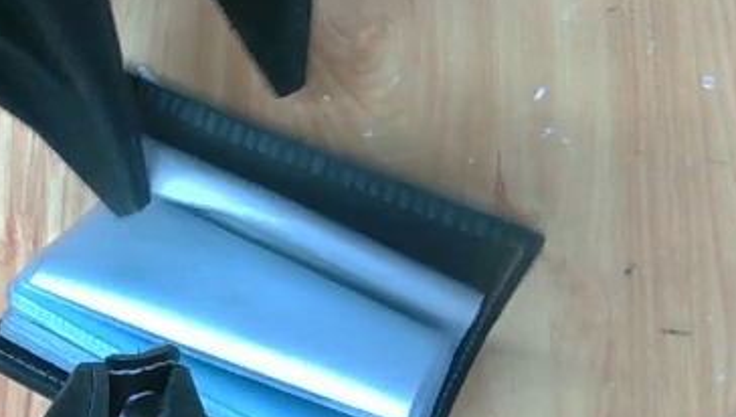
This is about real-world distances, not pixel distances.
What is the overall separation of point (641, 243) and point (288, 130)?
0.096 meters

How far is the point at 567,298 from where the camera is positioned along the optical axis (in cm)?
23.9

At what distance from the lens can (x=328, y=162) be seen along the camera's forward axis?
0.682 ft

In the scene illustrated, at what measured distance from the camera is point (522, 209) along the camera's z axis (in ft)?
0.799

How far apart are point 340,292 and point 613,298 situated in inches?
3.36

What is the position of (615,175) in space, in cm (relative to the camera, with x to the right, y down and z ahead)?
(6.2, -0.8, 24.5)

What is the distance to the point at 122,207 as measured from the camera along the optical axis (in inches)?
7.36

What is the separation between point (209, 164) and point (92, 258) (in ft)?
0.121

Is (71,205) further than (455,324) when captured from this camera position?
Yes

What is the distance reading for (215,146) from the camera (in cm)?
21.0

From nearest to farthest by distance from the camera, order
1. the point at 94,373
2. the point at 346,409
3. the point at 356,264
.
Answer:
1. the point at 94,373
2. the point at 346,409
3. the point at 356,264

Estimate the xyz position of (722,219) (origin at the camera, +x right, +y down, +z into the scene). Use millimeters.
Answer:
(86, 4, 241)

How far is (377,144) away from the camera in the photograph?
24.9 centimetres

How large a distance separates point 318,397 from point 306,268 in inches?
1.24

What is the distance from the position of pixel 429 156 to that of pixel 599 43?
5.3 cm

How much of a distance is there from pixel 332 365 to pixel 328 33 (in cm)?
11.9

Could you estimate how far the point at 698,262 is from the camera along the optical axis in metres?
0.239

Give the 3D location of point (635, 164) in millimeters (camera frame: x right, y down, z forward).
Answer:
(67, -10, 245)

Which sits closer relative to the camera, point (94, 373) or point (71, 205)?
point (94, 373)

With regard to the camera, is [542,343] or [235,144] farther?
[542,343]

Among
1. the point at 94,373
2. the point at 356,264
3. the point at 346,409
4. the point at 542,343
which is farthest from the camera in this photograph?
the point at 542,343

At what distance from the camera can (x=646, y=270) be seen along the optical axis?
239 millimetres

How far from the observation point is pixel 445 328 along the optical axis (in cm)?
18.5
